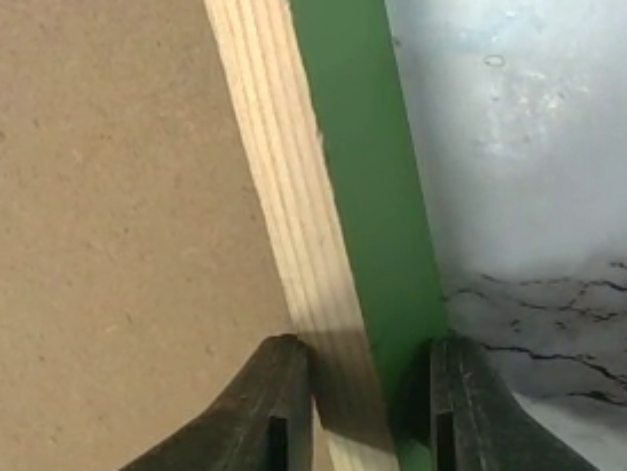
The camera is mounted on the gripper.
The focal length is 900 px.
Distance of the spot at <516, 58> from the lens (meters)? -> 0.119 m
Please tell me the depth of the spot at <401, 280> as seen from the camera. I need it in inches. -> 5.4 in
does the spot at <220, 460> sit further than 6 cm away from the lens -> yes
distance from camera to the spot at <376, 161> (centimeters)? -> 13.0 cm
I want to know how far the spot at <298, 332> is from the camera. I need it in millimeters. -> 139 mm
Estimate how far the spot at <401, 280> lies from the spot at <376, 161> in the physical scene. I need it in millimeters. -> 19 mm
